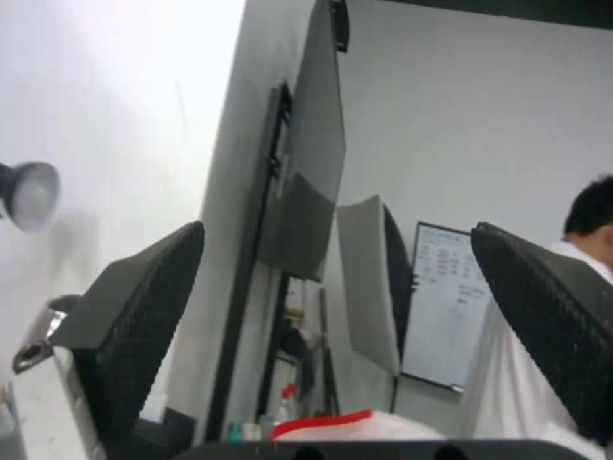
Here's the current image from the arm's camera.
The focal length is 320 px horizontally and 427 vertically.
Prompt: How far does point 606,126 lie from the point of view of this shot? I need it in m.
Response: 2.65 m.

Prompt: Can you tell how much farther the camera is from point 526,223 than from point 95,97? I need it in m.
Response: 1.68 m.

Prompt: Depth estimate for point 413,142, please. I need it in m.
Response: 2.91 m.

